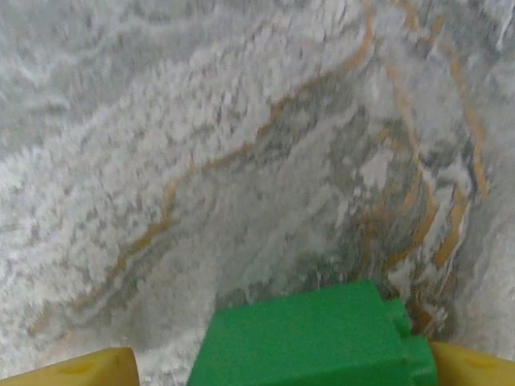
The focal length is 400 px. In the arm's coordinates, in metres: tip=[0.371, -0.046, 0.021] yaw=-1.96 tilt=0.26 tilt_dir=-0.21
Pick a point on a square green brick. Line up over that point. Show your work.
Square green brick: pixel (303, 378)
Going straight down, the gripper lands at: (278, 365)
Offset right in the image ≈ 0.005 m
Offset up in the image ≈ 0.011 m, ignoring height (the point only appears below the landing spot because of the viewpoint)
Image right, in the arm's axes = (cos(yaw), sin(yaw)) = (cos(-1.96), sin(-1.96)) = (-0.379, -0.925)
Image up, in the arm's axes = (-sin(yaw), cos(yaw)) = (0.925, -0.379)
Move = offset right × image right + offset up × image up = 0.005 × (-0.379, -0.925) + 0.011 × (0.925, -0.379) = (0.008, -0.009) m
Target = tip + move = (0.371, -0.046) + (0.008, -0.009) = (0.379, -0.055) m
Distance to move = √(0.008² + (-0.009)²) = 0.012 m
Lined up before the move (within 0.02 m)? 0.012 < 0.02, so yes
